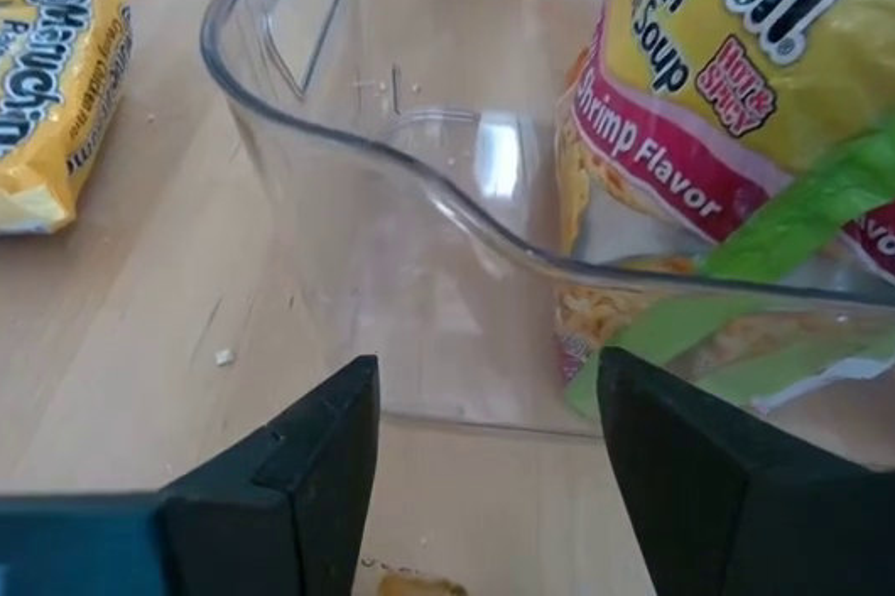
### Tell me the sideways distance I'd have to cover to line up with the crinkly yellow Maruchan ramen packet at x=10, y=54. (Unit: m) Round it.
About 0.15 m left.

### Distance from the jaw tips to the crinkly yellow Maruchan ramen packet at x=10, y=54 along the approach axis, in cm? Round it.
About 11 cm along the axis.

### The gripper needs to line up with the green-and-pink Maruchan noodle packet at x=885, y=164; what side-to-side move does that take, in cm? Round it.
It's 7 cm right.

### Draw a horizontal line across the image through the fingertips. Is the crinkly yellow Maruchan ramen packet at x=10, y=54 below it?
No.

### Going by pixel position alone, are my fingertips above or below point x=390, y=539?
The fingertips appear above point x=390, y=539 in the 2D image.

